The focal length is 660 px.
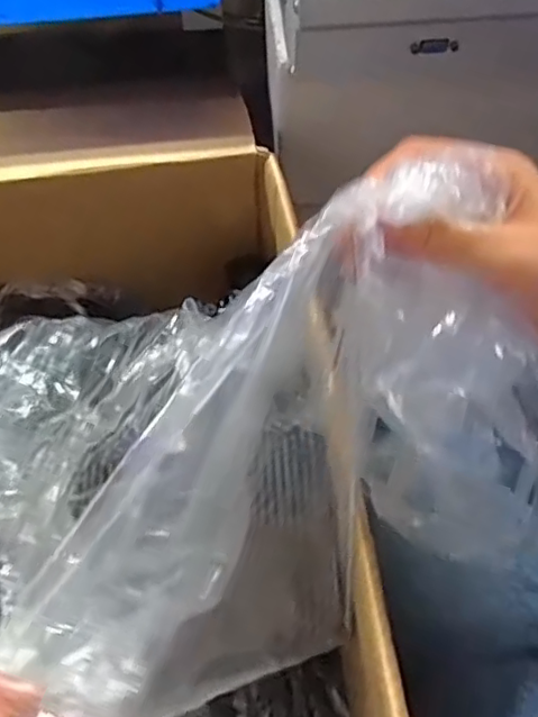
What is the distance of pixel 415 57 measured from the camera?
1.248ft

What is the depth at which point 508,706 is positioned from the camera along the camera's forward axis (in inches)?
18.07

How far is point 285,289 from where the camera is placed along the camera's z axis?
26.1 centimetres

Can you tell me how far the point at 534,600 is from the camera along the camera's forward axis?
0.486m

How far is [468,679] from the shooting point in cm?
46.1

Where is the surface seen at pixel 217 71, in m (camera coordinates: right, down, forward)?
(-0.052, -0.306, 0.657)

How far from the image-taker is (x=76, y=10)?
445mm

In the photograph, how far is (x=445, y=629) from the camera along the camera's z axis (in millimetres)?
463

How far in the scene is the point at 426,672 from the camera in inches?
18.09

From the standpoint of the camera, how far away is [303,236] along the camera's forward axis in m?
0.258
